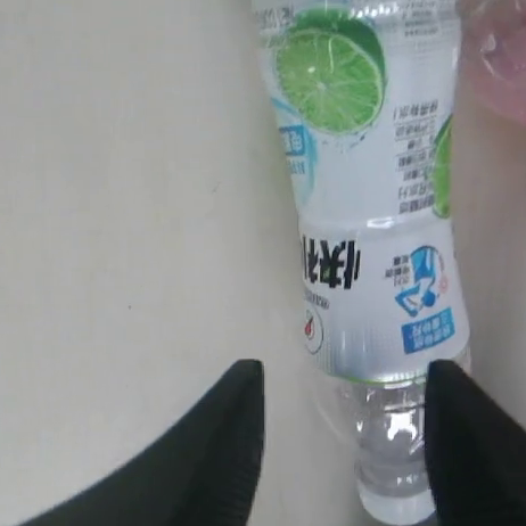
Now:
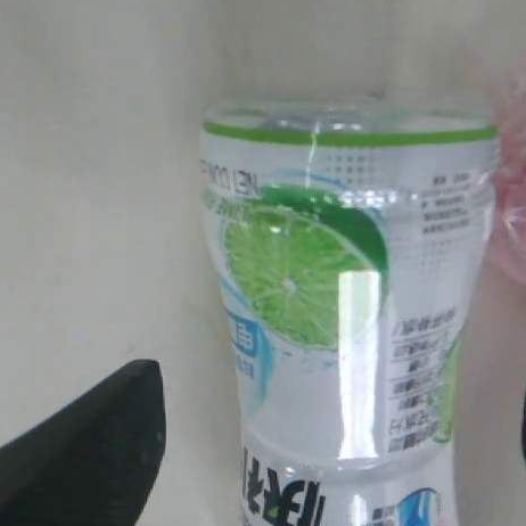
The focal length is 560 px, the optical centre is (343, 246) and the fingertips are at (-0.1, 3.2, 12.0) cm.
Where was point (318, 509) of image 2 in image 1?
[356, 261]
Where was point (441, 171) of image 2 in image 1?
out of view
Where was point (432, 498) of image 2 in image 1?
[435, 256]
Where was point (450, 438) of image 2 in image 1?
[447, 218]
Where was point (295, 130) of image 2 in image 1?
out of view
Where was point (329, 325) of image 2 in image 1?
[350, 113]
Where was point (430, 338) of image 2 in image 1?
[421, 123]
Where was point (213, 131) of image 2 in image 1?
out of view
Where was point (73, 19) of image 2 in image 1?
out of view
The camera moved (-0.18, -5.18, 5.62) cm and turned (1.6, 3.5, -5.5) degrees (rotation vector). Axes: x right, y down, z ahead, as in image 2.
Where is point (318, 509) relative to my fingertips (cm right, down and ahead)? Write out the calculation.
In image 1: (356, 261)
Lens distortion: small
Corrected for the turn = (356, 261) rotated by (-1.6, -3.5, 5.5) degrees = (320, 276)
Parallax in y = 276 - 509 = -233 px
Pixels from centre = 276 - 246 = 30 px
Depth = (focal length * move down - pixels from centre * move ahead) / parallax = (560 * (-5.18) - 30 * 5.62) / (-233) = (-2900.8 - 168.6) / (-233) = -3069.4 / (-233) = 13.2 cm
Right of the camera = (x - centre x) * depth / focal length = (318 - 343) * 13.2 / 560 = -0.6 cm
Down from the camera = (y - centre y) * depth / focal length = (509 - 246) * 13.2 / 560 = 6.2 cm
Offset = (right, down, depth) - fingertips = (-0.6, 6.2, 13.2) - (-0.1, 3.2, 12.0) = (-0.5, 3.0, 1.2) cm
If I closed now, would that point be between the fingertips? no
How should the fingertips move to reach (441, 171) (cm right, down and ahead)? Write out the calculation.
In image 1: out of view, so can't triangulate
Estimated depth ~ 11.1 cm
Right of the camera = (x - centre x) * depth / focal length = (441 - 343) * 11.1 / 560 = 1.9 cm
Down from the camera = (y - centre y) * depth / focal length = (171 - 246) * 11.1 / 560 = -1.5 cm
Offset = (right, down, depth) - fingertips = (1.9, -1.5, 11.1) - (-0.1, 3.2, 12.0) = (2.0, -4.7, -0.9) cm
If I closed now, would that point be between the fingertips? no
